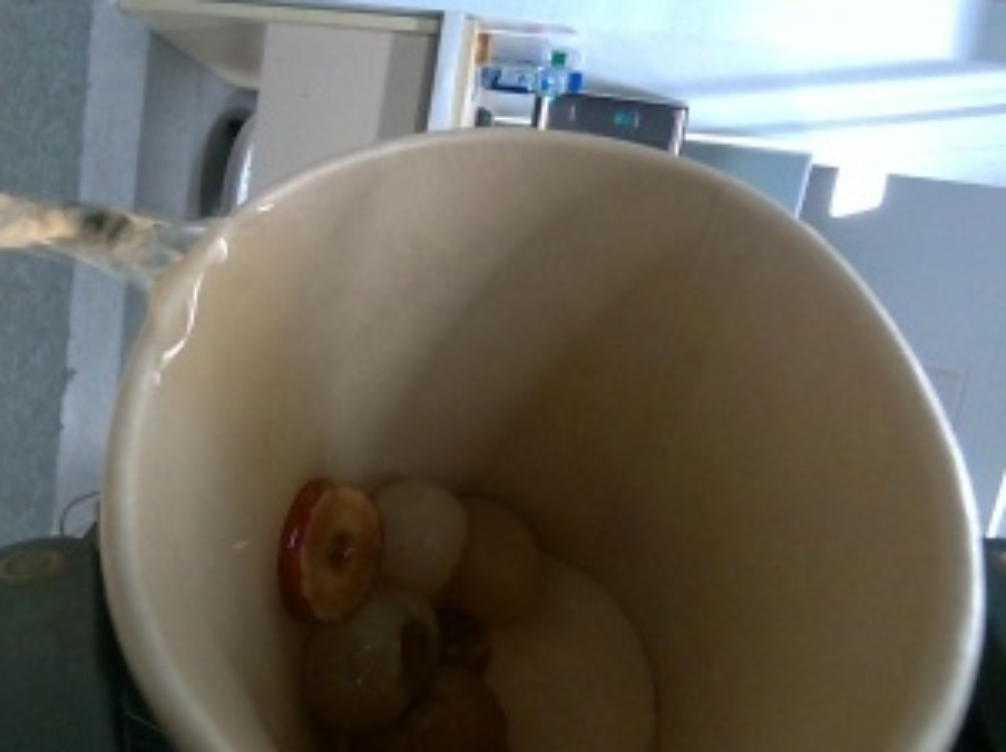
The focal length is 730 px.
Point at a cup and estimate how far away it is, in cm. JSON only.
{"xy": [650, 389], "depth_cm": 11.5}
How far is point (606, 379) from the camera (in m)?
0.12
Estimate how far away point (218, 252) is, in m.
0.08
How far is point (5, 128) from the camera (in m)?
1.22
